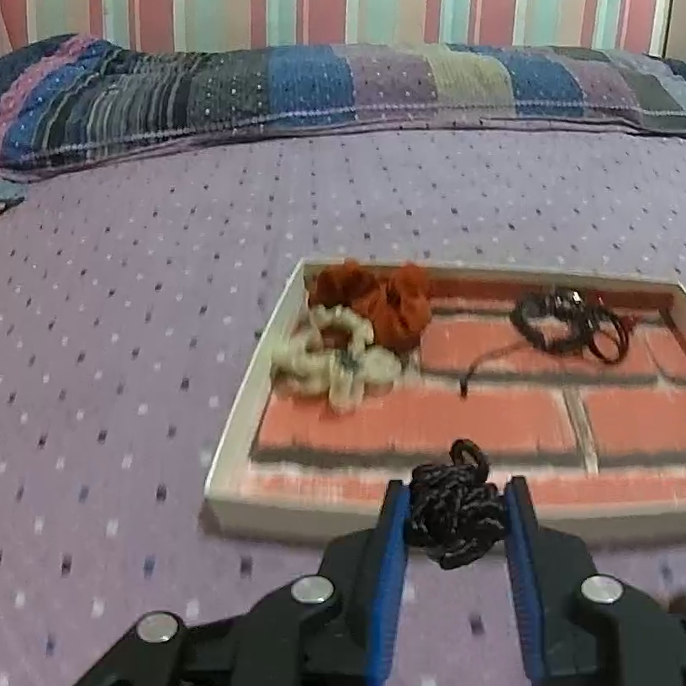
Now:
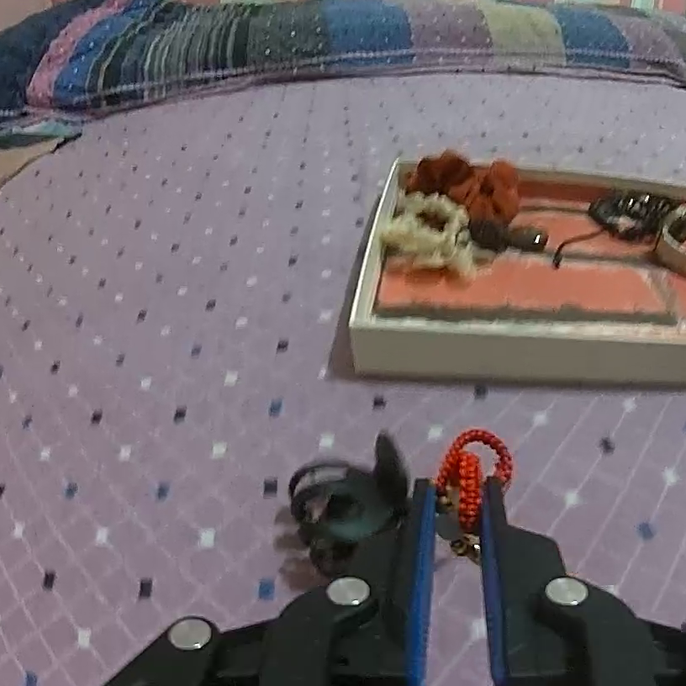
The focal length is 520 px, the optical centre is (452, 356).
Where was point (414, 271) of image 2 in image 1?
[301, 403]
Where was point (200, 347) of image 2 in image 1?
[88, 488]
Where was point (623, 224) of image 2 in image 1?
[547, 327]
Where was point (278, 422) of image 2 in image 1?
[150, 583]
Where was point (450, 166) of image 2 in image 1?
[351, 278]
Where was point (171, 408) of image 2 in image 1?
[58, 558]
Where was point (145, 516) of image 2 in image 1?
[36, 669]
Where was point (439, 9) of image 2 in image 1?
[384, 62]
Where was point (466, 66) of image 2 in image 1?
[409, 123]
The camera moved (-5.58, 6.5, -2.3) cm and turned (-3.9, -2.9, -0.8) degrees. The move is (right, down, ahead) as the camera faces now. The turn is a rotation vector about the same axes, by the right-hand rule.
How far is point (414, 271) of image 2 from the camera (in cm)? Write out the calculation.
In image 1: (301, 403)
Lens distortion: small
Corrected for the turn = (301, 403) rotated by (3.9, 2.9, 0.8) degrees = (329, 365)
Parallax in y = 365 − 271 = 94 px
Pixels from centre = 365 − 356 = 9 px
Depth = (focal length × move down − pixels from centre × move ahead) / parallax = (520 × 6.5 − 9 × (-2.3)) / 94 = (3380 − (-20.7)) / 94 = 3400.7 / 94 = 36.2 cm
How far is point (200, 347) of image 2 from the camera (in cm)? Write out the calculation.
In image 1: (88, 488)
Lens distortion: too large to triangulate
Estimated depth ≈ 29.0 cm
